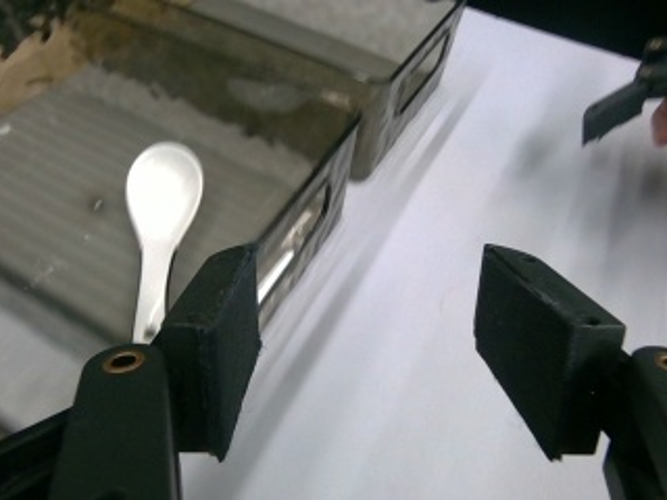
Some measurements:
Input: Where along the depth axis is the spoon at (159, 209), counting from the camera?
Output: Looks like 25.3 cm.
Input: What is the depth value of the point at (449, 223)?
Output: I'd say 28.6 cm.
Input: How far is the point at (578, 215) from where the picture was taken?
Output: Its depth is about 30.1 cm.
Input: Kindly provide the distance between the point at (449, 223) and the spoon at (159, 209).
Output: Roughly 17.4 cm.
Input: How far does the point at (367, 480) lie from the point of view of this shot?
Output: Depth: 19.6 cm.
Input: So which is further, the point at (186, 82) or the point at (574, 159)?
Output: Probably the point at (574, 159).
